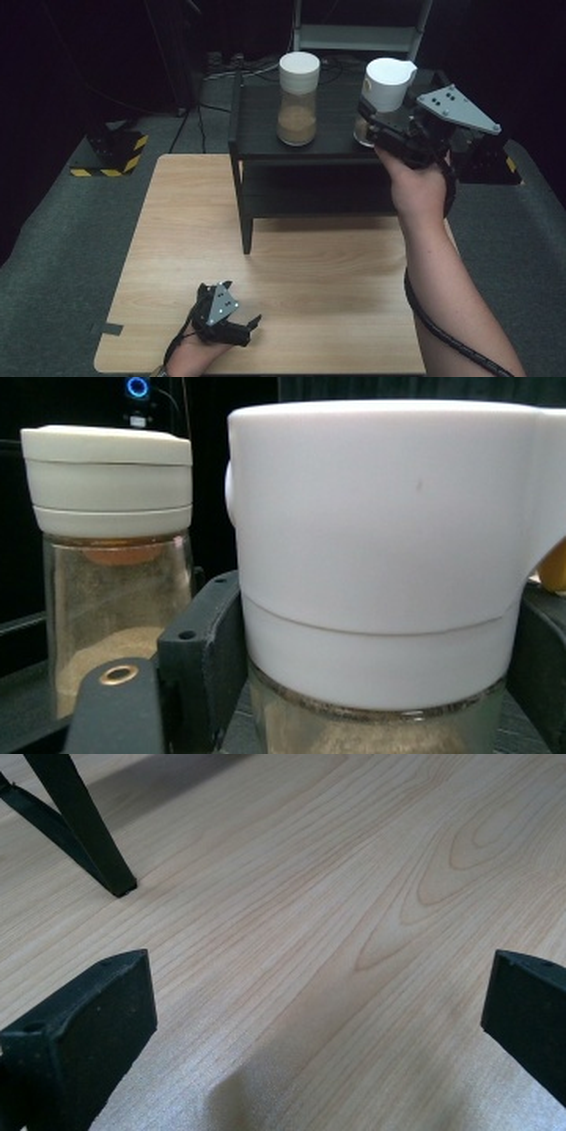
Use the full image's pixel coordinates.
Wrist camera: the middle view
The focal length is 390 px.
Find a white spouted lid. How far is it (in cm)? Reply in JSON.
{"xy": [388, 522], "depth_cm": 5.8}
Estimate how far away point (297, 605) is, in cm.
6.8
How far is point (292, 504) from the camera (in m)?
0.062
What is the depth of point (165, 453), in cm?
13.5
